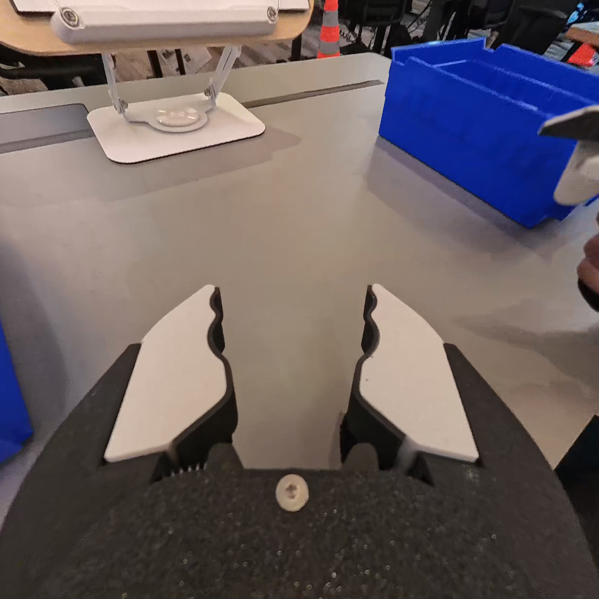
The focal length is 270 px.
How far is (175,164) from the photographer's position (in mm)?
351

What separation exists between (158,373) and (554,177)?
0.396 m

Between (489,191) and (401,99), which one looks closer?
(489,191)

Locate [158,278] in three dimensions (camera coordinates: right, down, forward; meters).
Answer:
(-0.128, -0.019, 0.244)

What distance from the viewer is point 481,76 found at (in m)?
0.456

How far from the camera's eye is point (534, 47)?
1.637m

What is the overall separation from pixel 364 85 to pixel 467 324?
57.3cm

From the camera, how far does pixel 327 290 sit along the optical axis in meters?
0.252

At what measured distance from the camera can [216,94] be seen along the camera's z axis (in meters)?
0.428

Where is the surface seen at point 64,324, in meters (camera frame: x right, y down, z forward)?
(-0.185, 0.020, 0.210)

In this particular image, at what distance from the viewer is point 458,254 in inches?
11.63

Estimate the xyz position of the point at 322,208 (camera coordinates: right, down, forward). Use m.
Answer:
(0.027, -0.108, 0.323)

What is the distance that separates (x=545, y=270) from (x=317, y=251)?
244 mm

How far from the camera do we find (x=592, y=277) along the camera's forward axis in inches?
8.20

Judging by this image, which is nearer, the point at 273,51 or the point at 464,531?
the point at 464,531

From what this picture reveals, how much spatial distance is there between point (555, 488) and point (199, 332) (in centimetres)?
9.7

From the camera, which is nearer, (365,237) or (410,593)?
(410,593)

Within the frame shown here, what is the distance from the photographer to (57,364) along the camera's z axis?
7.55 inches

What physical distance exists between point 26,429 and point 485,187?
492 mm

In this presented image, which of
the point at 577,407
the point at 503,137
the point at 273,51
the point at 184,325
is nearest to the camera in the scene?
the point at 184,325

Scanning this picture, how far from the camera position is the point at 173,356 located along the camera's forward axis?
8.3 cm

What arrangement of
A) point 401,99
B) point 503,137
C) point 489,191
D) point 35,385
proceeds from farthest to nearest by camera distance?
point 401,99 > point 489,191 > point 503,137 > point 35,385

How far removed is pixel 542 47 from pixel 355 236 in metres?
2.484
